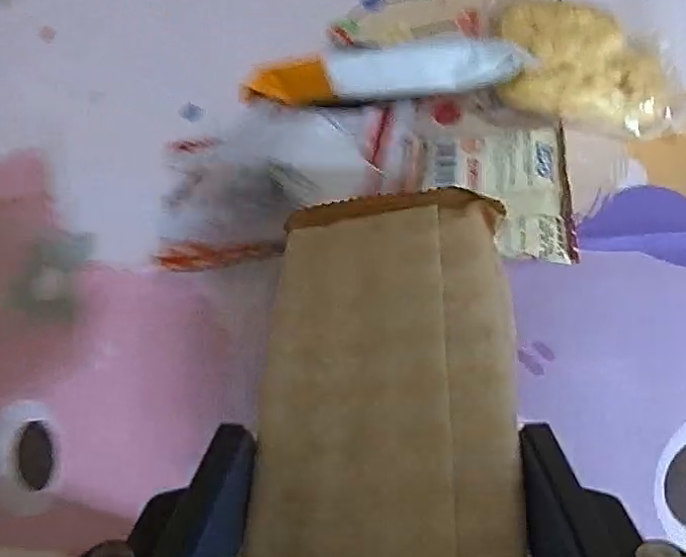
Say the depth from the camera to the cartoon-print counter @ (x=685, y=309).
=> Around 23 cm
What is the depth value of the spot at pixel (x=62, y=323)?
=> Around 33 cm
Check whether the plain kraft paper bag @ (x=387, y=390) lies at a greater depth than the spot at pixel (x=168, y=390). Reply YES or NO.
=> NO
